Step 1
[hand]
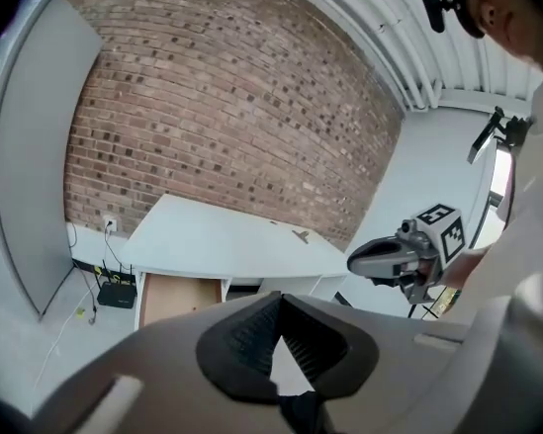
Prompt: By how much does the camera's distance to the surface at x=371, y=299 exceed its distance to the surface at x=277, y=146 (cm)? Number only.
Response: 37.4

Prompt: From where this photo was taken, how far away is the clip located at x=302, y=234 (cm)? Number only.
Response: 102.1

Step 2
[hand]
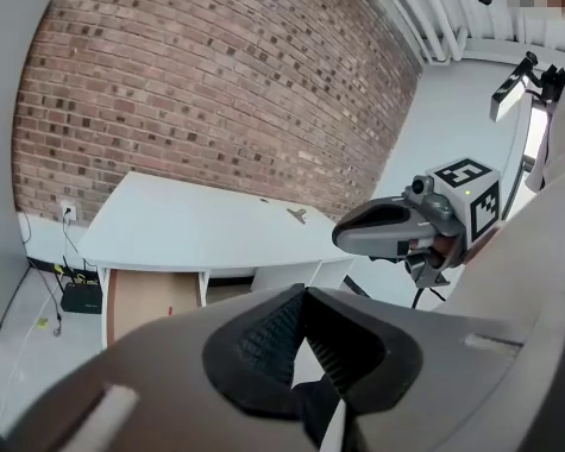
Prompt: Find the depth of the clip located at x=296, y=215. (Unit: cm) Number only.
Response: 105.1

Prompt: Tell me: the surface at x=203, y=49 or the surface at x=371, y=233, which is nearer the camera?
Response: surface at x=371, y=233

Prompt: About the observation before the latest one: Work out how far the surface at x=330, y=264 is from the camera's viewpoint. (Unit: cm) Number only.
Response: 79.8

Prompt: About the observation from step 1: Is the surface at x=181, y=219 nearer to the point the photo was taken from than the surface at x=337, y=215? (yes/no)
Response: yes

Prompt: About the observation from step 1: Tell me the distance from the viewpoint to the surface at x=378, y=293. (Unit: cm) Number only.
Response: 130.6

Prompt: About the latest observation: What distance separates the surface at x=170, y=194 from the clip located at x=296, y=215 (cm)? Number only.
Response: 66.0

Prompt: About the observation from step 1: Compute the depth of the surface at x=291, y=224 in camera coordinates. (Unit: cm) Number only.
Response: 125.9

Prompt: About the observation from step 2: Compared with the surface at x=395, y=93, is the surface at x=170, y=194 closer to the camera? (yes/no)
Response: yes

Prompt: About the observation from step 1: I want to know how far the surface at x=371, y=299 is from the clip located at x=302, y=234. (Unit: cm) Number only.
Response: 125.2

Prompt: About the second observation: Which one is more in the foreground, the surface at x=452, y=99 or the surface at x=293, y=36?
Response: surface at x=293, y=36

